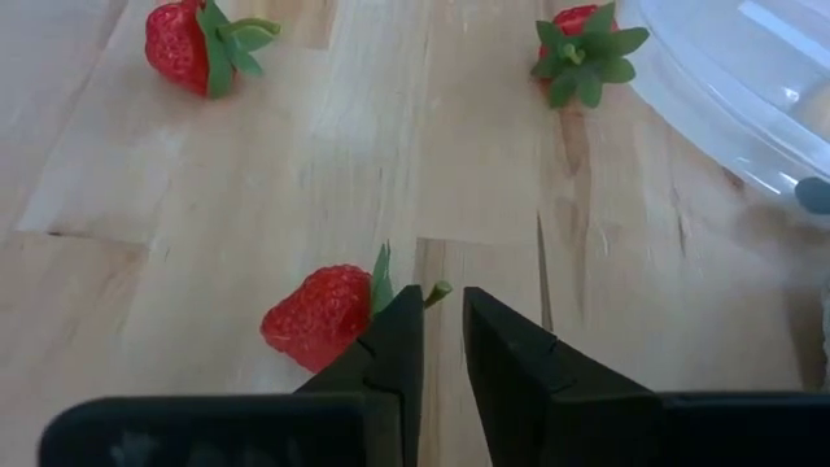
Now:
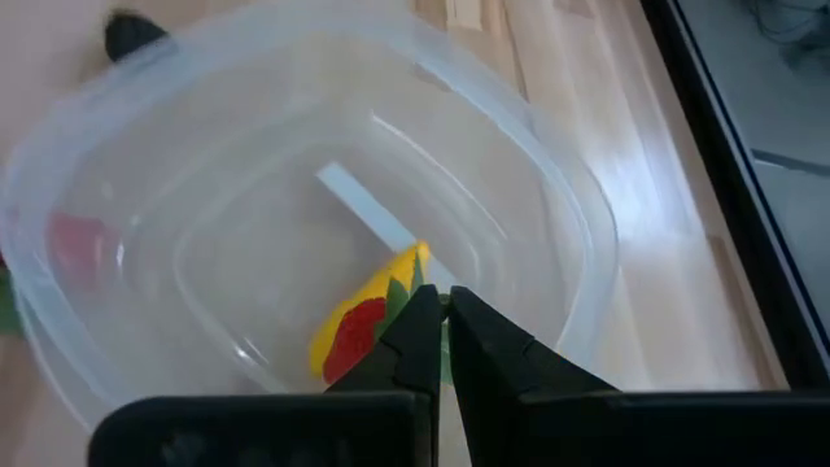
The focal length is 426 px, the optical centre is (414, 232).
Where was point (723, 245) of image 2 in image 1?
out of view
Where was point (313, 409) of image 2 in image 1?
on the gripper
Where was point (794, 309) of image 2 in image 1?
out of view
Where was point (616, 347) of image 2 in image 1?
out of view
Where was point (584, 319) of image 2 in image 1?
out of view
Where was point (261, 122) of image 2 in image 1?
out of view
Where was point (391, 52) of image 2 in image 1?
out of view
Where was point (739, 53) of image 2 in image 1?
out of view
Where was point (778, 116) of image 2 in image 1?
out of view
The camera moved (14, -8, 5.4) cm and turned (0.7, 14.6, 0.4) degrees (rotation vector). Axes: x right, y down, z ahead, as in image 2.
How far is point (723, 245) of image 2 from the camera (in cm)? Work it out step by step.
Same point in image 1: out of view, so can't triangulate
Depth ≈ 25.7 cm
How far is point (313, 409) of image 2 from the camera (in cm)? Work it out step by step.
Same point in image 1: it moves with the camera, so can't triangulate
Depth ≈ 3.5 cm
